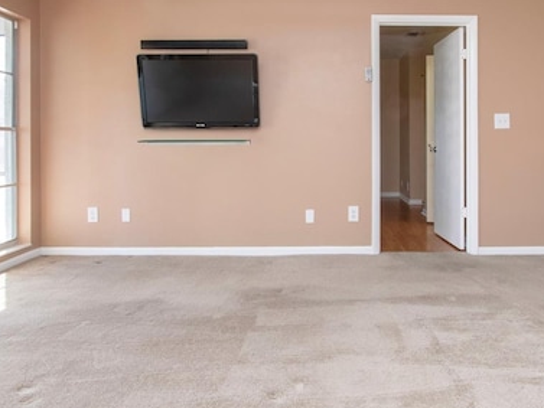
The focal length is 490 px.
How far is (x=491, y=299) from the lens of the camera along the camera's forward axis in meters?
2.99

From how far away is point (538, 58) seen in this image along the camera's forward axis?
420 cm

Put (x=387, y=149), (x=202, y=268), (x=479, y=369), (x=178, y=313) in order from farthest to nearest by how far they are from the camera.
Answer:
(x=387, y=149) → (x=202, y=268) → (x=178, y=313) → (x=479, y=369)

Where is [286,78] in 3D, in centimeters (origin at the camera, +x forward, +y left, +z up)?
(409, -12, 107)

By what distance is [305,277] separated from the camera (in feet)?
11.4

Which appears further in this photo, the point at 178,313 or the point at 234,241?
the point at 234,241

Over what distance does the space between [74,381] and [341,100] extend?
307 cm

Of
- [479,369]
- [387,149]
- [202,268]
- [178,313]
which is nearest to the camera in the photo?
[479,369]

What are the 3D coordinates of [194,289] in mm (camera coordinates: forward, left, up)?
(3157, 510, -550)

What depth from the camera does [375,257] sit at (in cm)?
410

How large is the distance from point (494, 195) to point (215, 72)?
2.57m

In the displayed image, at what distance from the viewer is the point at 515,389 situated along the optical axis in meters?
1.85

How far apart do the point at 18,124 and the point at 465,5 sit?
388 cm

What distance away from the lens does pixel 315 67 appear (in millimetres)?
4095

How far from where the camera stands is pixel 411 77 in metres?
7.82

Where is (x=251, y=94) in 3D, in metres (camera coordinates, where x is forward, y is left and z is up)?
(3.97, 0.17, 0.91)

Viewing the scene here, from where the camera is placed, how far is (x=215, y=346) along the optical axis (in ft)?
7.26

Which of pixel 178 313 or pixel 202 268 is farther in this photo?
pixel 202 268

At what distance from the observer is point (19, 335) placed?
7.60ft

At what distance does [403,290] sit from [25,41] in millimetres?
3512

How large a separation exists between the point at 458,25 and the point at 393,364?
3254 mm

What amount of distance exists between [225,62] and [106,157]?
1304 millimetres
